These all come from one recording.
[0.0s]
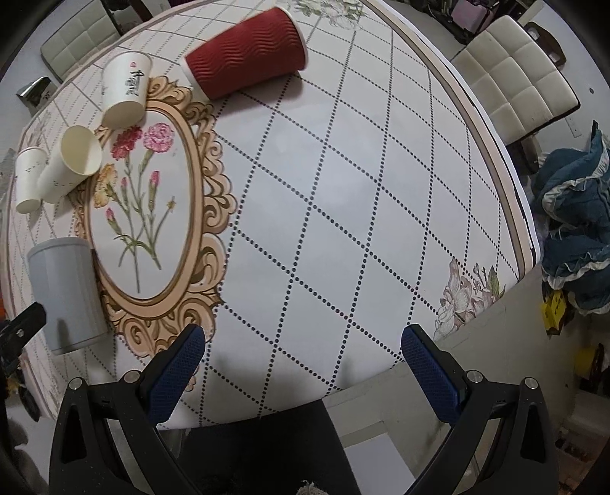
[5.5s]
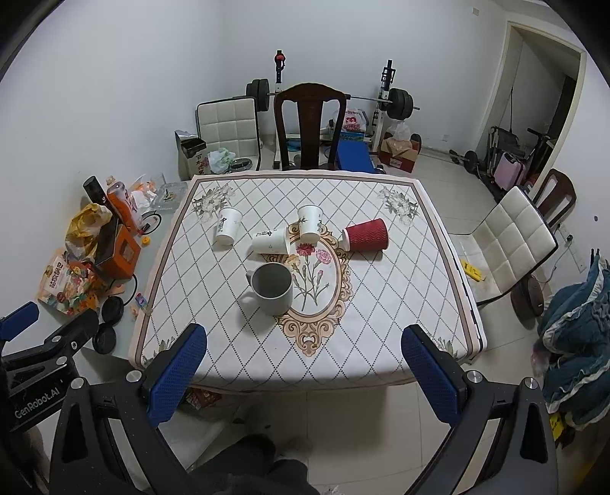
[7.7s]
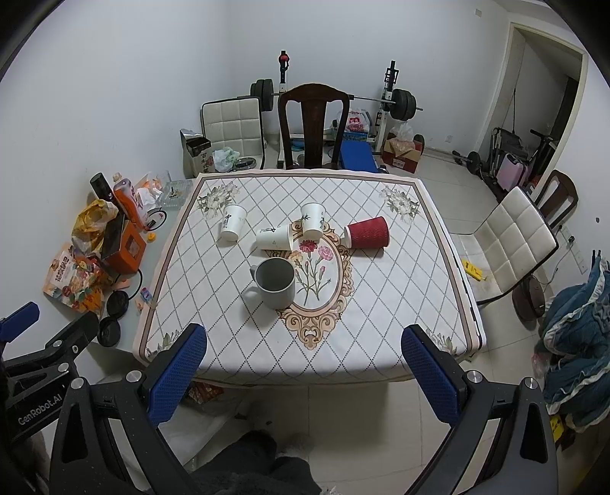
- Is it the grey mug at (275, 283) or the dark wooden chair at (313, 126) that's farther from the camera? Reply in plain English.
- The dark wooden chair sits farther back.
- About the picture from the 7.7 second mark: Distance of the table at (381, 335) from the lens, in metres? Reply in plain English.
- Its depth is about 0.505 metres.
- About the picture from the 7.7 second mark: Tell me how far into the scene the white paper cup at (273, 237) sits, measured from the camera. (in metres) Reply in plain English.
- Close to 0.596 metres.
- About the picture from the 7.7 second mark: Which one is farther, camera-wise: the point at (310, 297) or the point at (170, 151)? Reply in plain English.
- The more distant is the point at (170, 151).
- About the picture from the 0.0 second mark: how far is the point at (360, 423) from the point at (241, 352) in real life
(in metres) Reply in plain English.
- Straight line: 1.065 metres.
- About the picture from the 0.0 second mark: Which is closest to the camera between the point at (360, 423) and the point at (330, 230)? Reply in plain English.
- The point at (330, 230) is nearer.
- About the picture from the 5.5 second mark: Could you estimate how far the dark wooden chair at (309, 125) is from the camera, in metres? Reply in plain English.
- The camera is 1.264 metres from the dark wooden chair at (309, 125).
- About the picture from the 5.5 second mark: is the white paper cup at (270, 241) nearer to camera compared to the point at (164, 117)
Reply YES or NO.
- YES.
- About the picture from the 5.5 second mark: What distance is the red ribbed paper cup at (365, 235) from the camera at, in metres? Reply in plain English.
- About 0.588 metres.
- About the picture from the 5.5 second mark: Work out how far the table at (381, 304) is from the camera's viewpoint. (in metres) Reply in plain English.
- I'd say 0.547 metres.
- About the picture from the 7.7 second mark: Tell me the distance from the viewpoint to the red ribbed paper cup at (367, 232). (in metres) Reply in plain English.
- Roughly 0.601 metres.
